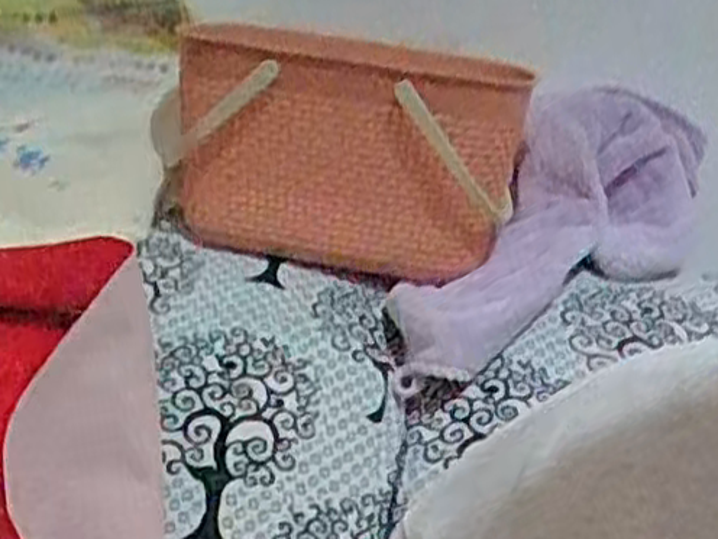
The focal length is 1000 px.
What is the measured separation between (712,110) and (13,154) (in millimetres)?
600

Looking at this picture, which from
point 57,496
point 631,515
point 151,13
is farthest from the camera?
point 151,13

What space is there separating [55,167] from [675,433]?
0.63 metres

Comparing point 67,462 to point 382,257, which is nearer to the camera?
point 67,462

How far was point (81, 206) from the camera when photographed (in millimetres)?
817

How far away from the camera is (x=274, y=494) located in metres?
0.66

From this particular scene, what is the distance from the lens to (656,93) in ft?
2.91

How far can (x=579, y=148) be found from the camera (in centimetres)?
83.1

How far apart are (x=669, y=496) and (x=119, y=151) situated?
2.125 feet

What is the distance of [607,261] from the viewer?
2.601ft

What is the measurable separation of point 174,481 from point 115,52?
1.266ft

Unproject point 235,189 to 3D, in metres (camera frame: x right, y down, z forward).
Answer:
(-0.094, -0.061, 0.761)

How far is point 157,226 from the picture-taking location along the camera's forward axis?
2.627 feet

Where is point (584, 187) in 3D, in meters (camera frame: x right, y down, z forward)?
(0.185, -0.067, 0.817)

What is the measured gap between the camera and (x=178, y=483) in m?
0.66

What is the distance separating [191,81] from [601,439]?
52.8cm

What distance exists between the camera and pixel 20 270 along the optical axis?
70.7 cm

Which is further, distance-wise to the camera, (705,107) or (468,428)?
(705,107)

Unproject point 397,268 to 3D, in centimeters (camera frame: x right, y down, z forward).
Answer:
(2.9, -0.1, 76.1)

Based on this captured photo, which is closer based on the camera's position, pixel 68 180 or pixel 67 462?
pixel 67 462

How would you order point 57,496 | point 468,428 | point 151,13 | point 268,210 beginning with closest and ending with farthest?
1. point 57,496
2. point 468,428
3. point 268,210
4. point 151,13

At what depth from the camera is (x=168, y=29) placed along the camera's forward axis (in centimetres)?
86.3

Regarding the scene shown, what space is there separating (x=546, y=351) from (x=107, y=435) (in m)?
0.32
